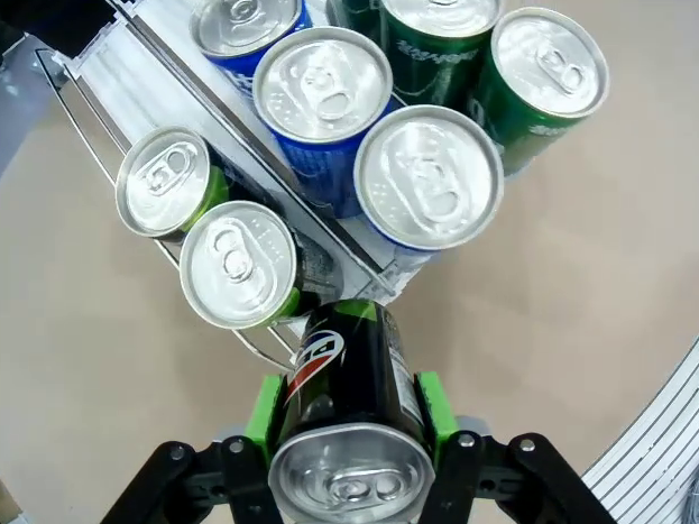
Q1. Camera distance of the black can at <355, 388>?
(1) 118 millimeters (2) 63 millimeters (3) 219 millimeters
A1. (1) 118 millimeters

Q2. Which one's nearer, the point at <686, 287> or the point at <343, 38>?
(1) the point at <686, 287> (2) the point at <343, 38>
A2. (2) the point at <343, 38>

Q3. Say whether the point at <44, 239> is located less than 140 millimeters from the camera that shot this.
(1) Yes (2) No
A3. (2) No

Q4. Guess how far the point at <647, 117> is from the lens.
(1) 264 millimeters (2) 468 millimeters (3) 148 millimeters
A4. (1) 264 millimeters

Q5. Distance from camera to the point at <232, 444>: does it exceed 67 millimeters?
(1) Yes (2) No
A5. (1) Yes

